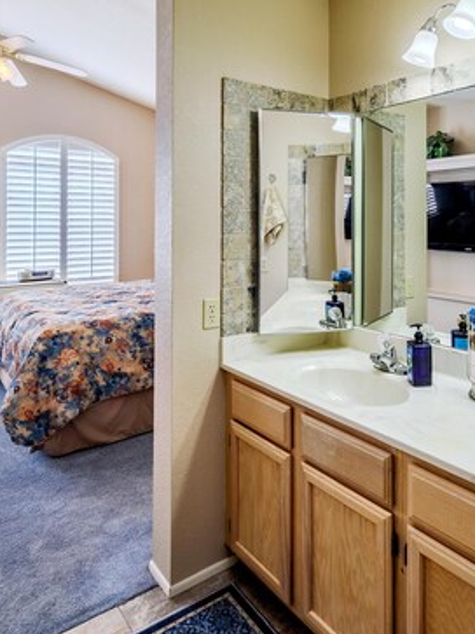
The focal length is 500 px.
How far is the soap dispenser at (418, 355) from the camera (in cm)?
172.3
